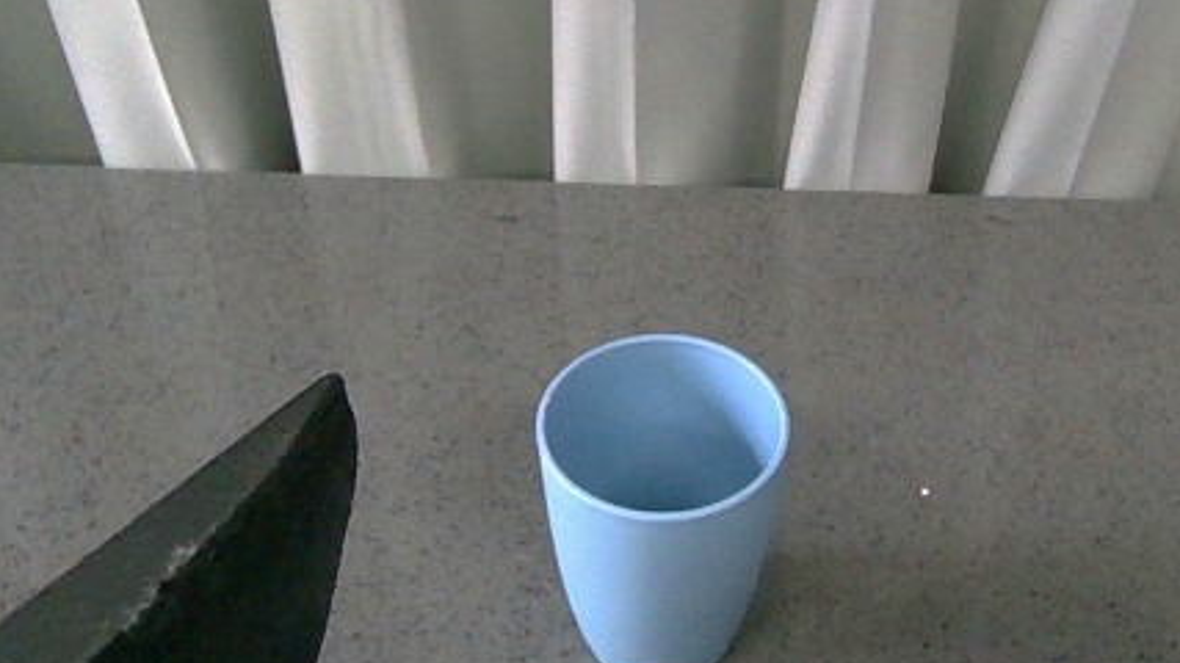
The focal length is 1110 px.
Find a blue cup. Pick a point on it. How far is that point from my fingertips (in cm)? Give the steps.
Where the fingertips would meet: at (798, 417), depth: about 10.2 cm
Blue cup: at (661, 429), depth: about 39.1 cm
Ahead = object depth - fingertip depth = 39.1 - 10.2 = 28.9 cm
Right of the fingertips: about -2.3 cm
Down from the fingertips: about 6.5 cm
Straight-line distance = sqrt(ahead^2 + right^2 + down^2) = sqrt(28.9^2 + (-2.3)^2 + 6.5^2) = 29.7 cm
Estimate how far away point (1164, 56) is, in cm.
60.1
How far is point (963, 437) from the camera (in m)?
0.486
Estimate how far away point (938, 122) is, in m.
0.634
